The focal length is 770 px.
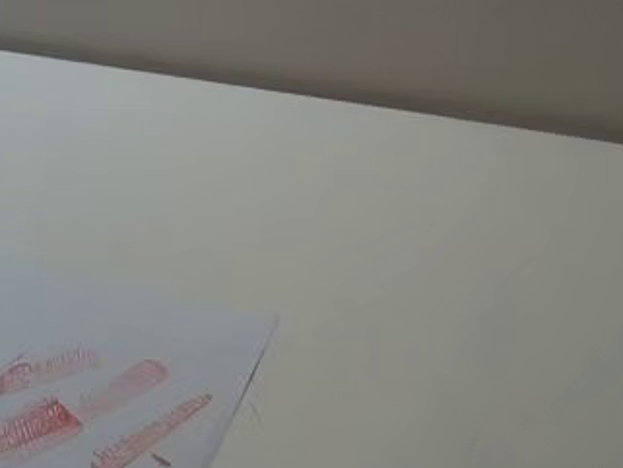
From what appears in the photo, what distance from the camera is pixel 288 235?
31.0 centimetres

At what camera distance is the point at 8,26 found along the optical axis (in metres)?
0.428

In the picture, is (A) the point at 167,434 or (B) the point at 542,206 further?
(B) the point at 542,206

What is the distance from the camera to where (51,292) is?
0.299 m

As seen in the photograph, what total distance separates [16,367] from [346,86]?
0.196m

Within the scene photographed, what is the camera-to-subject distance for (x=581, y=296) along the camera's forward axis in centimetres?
27.3

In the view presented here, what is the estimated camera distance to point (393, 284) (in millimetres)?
286

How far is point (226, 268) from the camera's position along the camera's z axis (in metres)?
0.300

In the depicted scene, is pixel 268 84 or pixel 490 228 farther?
pixel 268 84

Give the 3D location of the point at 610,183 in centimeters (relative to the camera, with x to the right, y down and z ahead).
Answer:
(12.6, -2.2, 31.3)

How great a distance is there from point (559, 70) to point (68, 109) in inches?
9.00

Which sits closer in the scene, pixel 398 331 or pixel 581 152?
pixel 398 331

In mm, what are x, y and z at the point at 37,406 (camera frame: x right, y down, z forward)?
(-89, 57, 261)

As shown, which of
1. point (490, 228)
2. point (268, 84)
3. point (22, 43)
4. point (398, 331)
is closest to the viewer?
point (398, 331)

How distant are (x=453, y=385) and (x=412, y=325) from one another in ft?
0.096

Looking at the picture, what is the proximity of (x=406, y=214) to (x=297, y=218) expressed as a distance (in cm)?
4.4

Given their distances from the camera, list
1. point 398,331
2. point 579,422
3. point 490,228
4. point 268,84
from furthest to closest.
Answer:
point 268,84
point 490,228
point 398,331
point 579,422

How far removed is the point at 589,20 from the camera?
0.311 m

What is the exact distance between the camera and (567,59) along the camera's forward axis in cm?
32.5

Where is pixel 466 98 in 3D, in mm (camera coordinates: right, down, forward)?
(73, -63, 356)

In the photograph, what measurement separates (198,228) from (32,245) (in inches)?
2.56

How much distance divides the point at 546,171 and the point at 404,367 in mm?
119

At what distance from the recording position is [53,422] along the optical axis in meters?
0.256
